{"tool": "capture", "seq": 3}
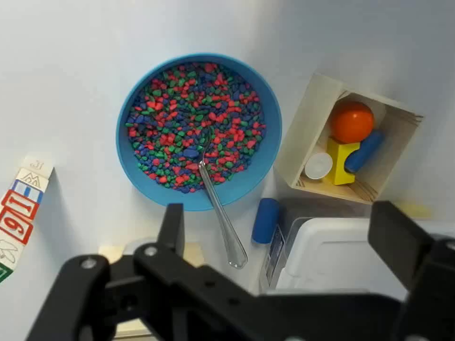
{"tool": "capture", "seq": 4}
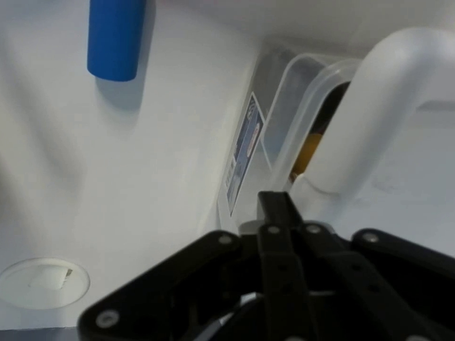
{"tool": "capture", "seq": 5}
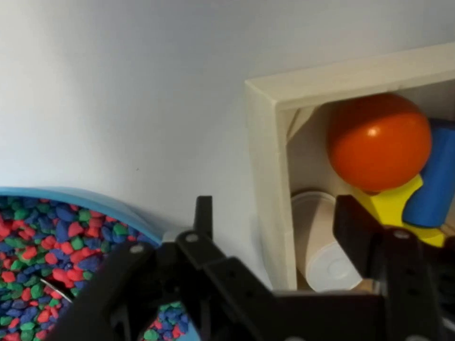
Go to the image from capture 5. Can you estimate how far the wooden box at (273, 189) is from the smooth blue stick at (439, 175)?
About 3.9 inches, straight-line.

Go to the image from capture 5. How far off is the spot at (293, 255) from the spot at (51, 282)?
It's about 5.3 inches.

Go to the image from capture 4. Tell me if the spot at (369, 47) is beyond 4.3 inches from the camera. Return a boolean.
True

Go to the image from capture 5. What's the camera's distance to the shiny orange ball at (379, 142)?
6.9 inches or so.

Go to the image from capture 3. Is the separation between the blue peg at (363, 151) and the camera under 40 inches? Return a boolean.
True

